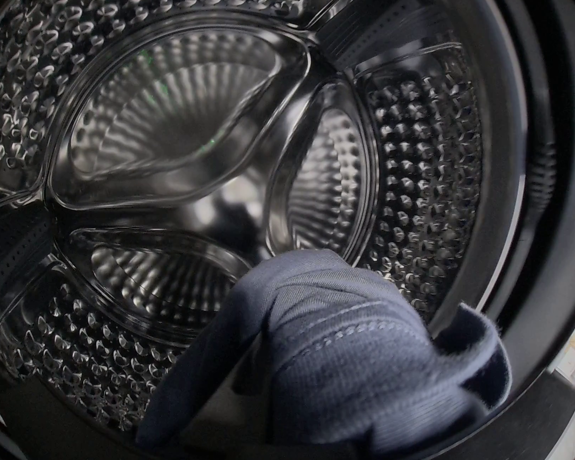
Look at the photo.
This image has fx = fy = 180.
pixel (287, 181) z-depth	228 mm.
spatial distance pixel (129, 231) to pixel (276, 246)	188 mm.
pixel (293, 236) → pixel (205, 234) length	116 mm.
